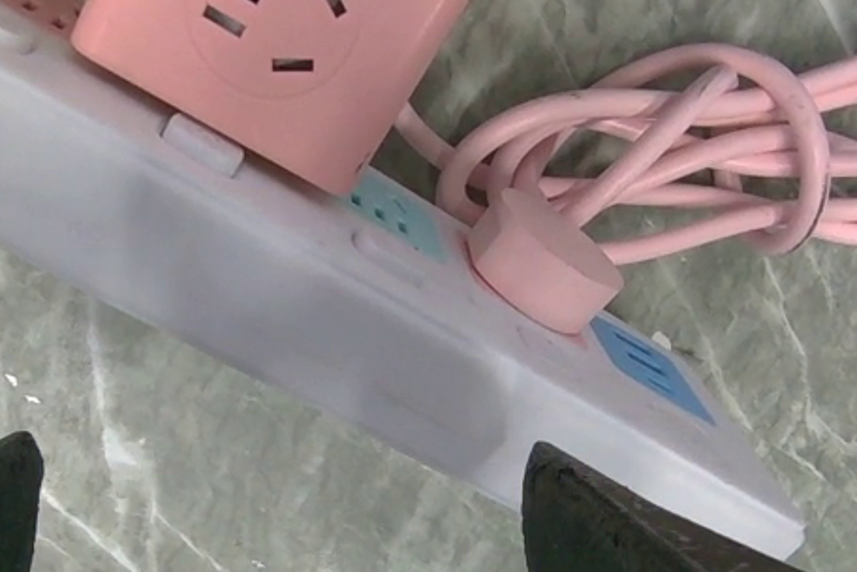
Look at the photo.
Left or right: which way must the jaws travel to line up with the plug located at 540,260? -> right
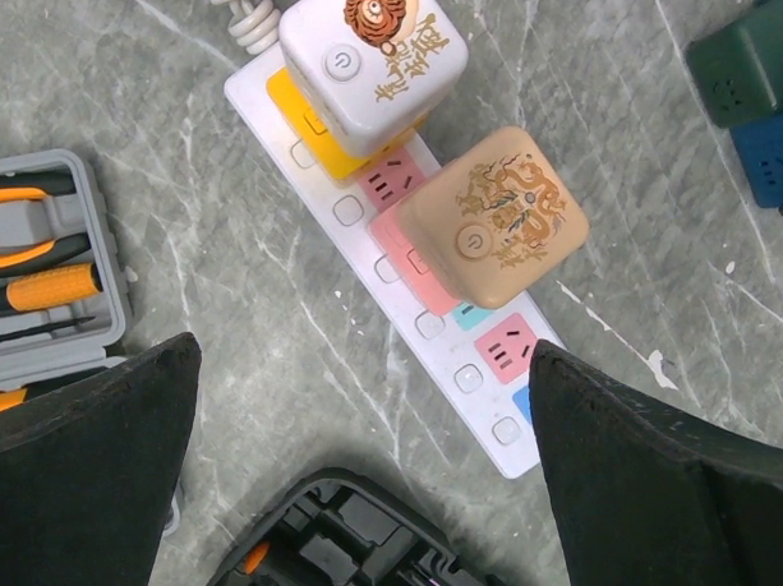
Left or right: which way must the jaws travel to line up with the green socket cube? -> right
